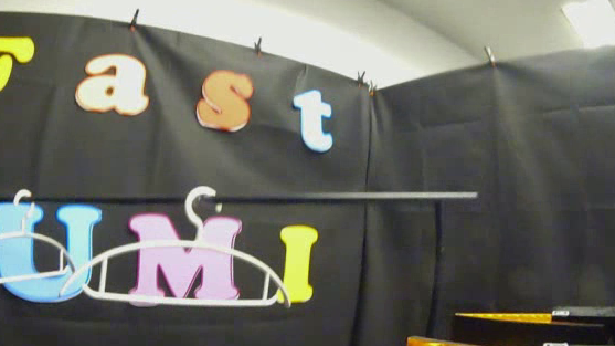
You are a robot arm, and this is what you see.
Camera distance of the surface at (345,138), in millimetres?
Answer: 1499 mm.
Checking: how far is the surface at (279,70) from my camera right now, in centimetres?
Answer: 140.2 cm.
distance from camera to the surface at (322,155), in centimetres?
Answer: 140.6 cm.
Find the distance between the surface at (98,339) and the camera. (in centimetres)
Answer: 77.1 cm.
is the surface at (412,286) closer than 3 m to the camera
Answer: Yep.
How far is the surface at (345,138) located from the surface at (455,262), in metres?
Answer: 0.734 m.
